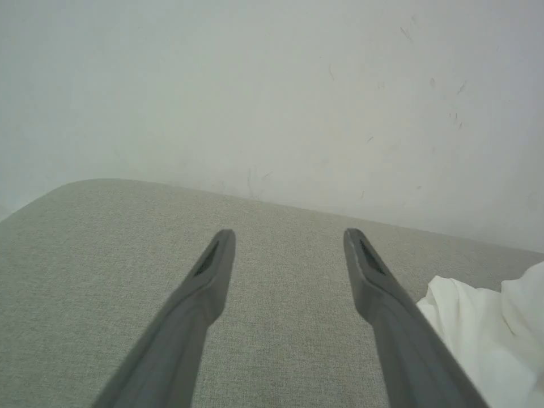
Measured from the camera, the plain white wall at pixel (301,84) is fifty-three centimetres away.
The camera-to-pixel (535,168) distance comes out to fifty-eight centimetres.
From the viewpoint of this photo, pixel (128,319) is twenty-five centimetres away.
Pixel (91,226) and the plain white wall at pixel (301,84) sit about forty-one centimetres from each other.
